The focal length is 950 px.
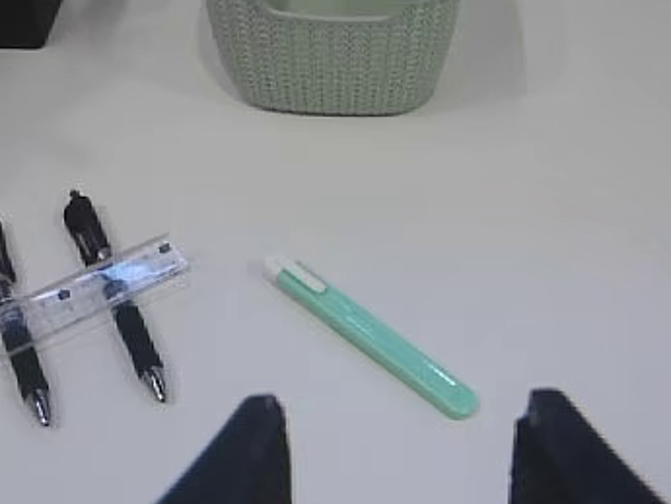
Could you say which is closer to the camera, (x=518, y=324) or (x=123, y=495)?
(x=123, y=495)

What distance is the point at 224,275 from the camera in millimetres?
485

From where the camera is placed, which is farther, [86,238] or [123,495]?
[86,238]

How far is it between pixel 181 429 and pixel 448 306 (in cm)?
14.0

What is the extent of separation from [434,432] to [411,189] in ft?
0.525

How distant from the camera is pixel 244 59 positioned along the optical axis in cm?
54.9

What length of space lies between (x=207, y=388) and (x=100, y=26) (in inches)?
12.19

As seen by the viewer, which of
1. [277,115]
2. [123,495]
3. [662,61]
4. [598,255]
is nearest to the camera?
[123,495]

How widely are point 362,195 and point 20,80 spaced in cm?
23.2

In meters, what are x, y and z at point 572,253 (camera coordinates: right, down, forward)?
(0.125, 0.001, 0.496)

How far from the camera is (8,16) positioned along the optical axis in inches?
23.89

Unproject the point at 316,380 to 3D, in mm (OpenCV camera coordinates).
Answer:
(-9, 58, 440)

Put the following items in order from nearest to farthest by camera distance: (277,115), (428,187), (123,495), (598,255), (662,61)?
(123,495)
(598,255)
(428,187)
(277,115)
(662,61)

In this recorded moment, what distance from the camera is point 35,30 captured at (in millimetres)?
615

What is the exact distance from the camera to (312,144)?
1.830 feet

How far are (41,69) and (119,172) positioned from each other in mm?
115

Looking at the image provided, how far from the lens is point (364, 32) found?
51.8cm

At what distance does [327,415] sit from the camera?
42.6cm

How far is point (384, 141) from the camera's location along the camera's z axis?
56.1cm

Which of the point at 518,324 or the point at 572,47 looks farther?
the point at 572,47

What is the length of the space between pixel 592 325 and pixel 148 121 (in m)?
0.284

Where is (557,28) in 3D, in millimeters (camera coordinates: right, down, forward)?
(153, -155, 648)

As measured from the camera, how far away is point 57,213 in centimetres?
51.7
